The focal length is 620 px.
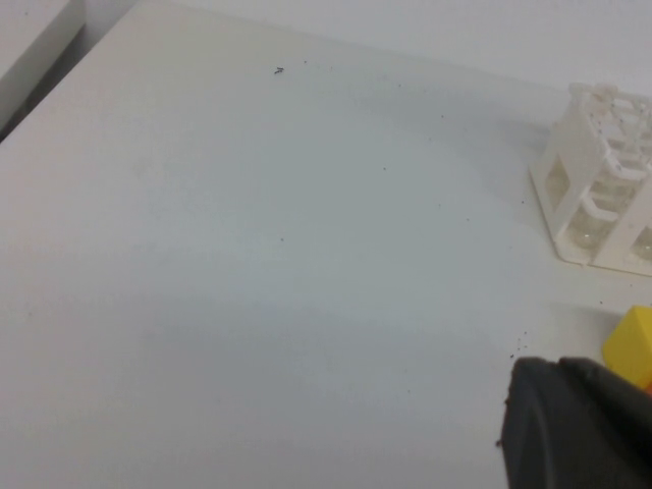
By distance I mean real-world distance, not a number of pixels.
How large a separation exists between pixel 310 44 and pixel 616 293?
0.384 metres

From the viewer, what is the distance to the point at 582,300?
0.363 meters

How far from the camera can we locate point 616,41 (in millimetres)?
591

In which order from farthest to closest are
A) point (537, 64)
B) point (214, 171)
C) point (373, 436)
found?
point (537, 64) > point (214, 171) > point (373, 436)

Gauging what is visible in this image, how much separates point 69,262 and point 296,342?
0.439 ft

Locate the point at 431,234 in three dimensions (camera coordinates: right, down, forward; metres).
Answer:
(0.070, -0.011, 0.387)

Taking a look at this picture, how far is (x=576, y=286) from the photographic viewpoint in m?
0.370

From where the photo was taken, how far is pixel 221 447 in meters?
0.255

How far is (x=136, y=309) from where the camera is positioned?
31.3 centimetres

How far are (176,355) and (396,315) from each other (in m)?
0.114

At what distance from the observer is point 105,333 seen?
11.81 inches

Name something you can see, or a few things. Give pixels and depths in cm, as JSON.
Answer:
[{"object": "yellow block", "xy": [632, 344], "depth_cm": 31.4}]

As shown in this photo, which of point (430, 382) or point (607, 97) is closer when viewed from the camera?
point (430, 382)

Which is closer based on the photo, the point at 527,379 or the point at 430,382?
the point at 527,379

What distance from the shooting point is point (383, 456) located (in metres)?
0.257

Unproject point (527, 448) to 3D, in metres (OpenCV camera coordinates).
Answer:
(0.033, 0.031, 0.100)

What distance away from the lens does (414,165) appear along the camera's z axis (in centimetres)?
45.6

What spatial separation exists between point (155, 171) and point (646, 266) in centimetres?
32.7
